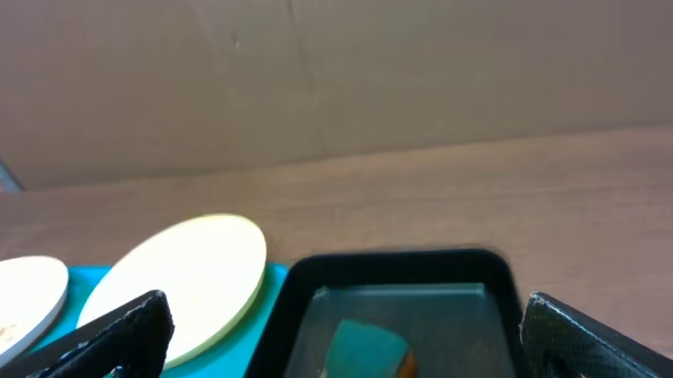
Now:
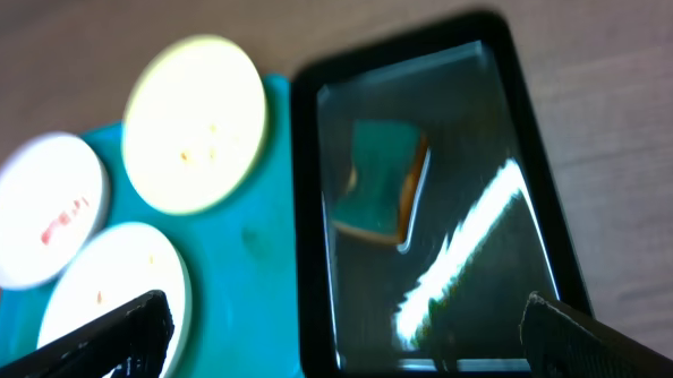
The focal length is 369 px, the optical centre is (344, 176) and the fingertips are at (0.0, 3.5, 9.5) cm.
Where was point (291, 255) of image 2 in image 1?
out of view
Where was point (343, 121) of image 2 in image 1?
[330, 318]
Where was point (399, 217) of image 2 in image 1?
out of view
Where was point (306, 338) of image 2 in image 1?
out of view
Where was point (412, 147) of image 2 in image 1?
[396, 359]
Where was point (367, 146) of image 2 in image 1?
[346, 350]
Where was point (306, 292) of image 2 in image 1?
out of view
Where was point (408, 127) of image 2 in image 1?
[396, 338]
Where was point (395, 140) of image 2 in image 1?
[380, 348]
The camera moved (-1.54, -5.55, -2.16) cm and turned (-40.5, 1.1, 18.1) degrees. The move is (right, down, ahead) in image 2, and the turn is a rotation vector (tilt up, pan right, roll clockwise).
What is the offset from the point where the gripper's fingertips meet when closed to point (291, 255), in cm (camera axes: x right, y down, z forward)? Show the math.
In image 1: out of view, so can't triangulate
Depth: about 32.6 cm
Right of the camera = (x - centre x) * depth / focal length = (291 - 344) * 32.6 / 369 = -4.7 cm
Down from the camera = (y - centre y) * depth / focal length = (255 - 176) * 32.6 / 369 = 7.0 cm
From the fingertips = (right, down, depth) - fingertips = (-4.7, 7.0, 32.6) - (0.0, 3.5, 9.5) = (-4.7, 3.5, 23.1) cm
Would closing now pinch that exact spot? no
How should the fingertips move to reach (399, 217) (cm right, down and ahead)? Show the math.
In image 1: out of view, so can't triangulate
Depth: about 27.9 cm
Right of the camera = (x - centre x) * depth / focal length = (399 - 344) * 27.9 / 369 = 4.2 cm
Down from the camera = (y - centre y) * depth / focal length = (217 - 176) * 27.9 / 369 = 3.1 cm
From the fingertips = (right, down, depth) - fingertips = (4.2, 3.1, 27.9) - (0.0, 3.5, 9.5) = (4.2, -0.4, 18.4) cm
Would closing now pinch that exact spot? no
